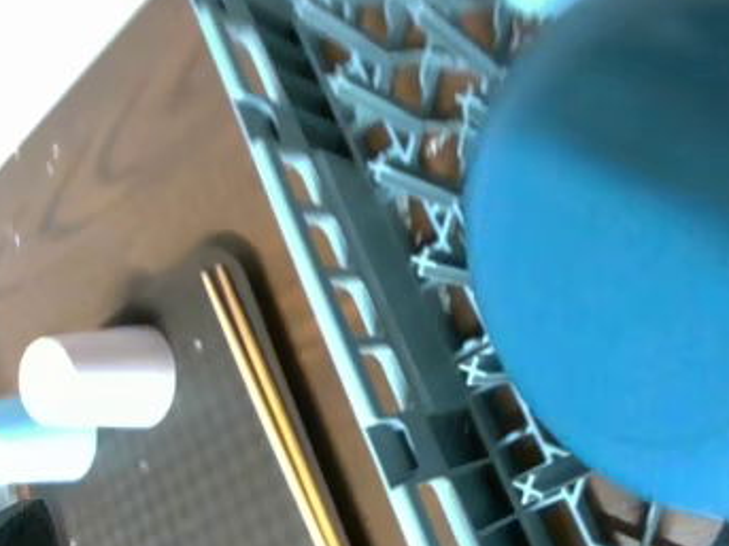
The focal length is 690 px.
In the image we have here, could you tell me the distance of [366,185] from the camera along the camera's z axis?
41.6cm

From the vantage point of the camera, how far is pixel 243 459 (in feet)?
1.566

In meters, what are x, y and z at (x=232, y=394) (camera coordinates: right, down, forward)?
(-0.091, 0.085, 0.489)

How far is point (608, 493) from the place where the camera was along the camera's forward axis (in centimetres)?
32.9

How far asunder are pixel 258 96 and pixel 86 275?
30.3 centimetres

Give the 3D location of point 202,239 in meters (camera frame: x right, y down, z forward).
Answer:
(-0.119, -0.025, 0.526)

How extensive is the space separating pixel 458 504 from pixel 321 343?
16.8 cm

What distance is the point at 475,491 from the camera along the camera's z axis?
332 mm

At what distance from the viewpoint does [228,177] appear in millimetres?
517

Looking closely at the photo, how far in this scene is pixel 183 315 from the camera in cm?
52.6

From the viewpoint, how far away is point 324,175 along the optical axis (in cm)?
38.8

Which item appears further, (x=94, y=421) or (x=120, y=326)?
(x=120, y=326)

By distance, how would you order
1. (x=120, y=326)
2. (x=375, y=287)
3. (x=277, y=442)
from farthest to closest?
(x=120, y=326)
(x=277, y=442)
(x=375, y=287)

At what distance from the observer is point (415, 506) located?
0.955ft

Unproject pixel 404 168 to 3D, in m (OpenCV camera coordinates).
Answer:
(0.025, -0.061, 0.411)

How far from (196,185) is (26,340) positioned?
0.817 ft

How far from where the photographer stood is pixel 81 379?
473 mm

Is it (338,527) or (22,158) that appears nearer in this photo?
(338,527)

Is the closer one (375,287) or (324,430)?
(375,287)

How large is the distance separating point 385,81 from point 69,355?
27.7cm

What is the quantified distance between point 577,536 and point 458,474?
74mm

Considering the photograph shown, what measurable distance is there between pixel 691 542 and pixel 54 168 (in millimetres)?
594

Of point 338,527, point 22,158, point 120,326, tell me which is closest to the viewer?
point 338,527
